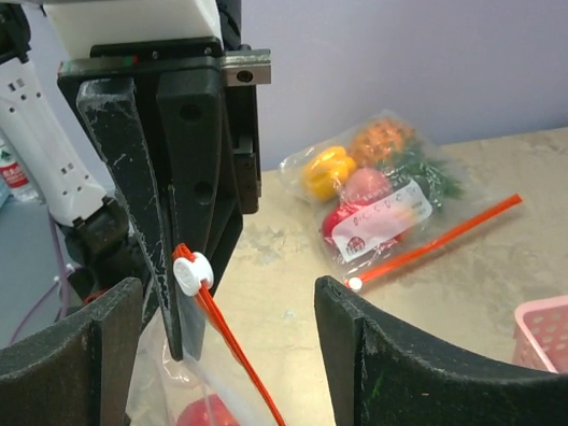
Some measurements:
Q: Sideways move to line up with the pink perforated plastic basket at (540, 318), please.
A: Right 11.0 in.
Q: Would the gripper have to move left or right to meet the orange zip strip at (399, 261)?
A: Right.
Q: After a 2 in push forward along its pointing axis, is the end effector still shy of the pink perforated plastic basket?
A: Yes.
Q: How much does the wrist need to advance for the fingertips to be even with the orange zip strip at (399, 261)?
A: 8.9 in.
